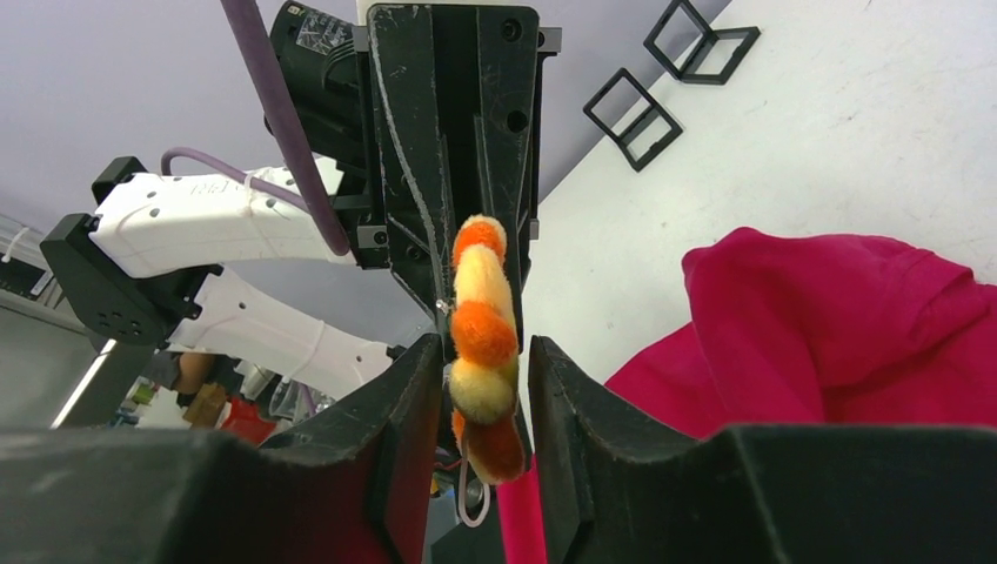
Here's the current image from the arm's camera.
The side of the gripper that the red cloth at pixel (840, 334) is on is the right.
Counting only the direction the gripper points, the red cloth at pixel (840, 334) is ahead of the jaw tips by 79 mm.
